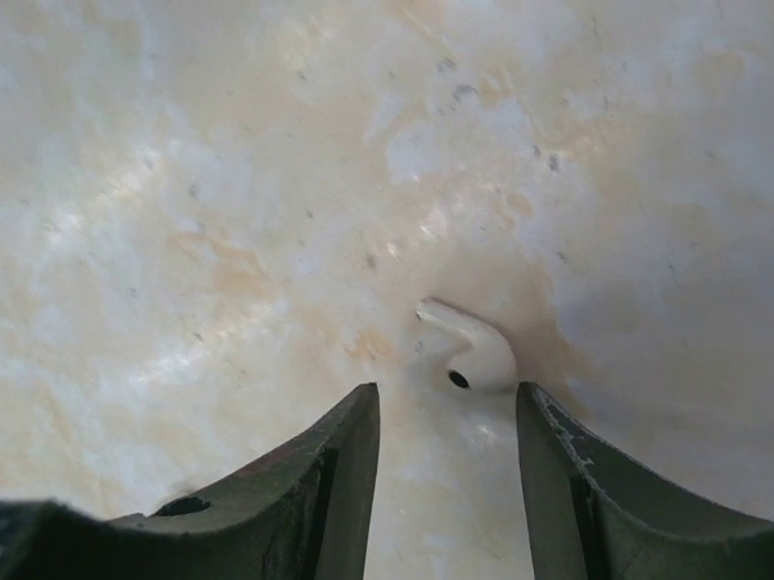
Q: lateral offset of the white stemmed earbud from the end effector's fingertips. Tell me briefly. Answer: About 0.9 cm right.
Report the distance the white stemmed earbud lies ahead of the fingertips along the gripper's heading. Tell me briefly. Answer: 0.9 cm in the pointing direction.
